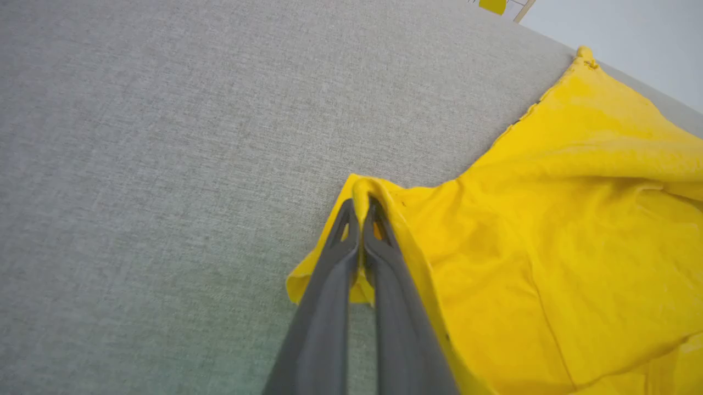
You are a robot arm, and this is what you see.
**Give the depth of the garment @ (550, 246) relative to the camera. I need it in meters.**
The depth is 0.153 meters.

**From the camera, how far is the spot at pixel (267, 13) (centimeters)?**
The camera is 18.8 centimeters from the spot at pixel (267, 13).

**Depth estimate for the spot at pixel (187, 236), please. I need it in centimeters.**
Around 11.4 centimeters.

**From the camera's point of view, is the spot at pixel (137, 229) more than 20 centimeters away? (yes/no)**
No

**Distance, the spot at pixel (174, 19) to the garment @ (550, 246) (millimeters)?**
270 millimeters

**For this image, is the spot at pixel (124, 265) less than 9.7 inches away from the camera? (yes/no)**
Yes

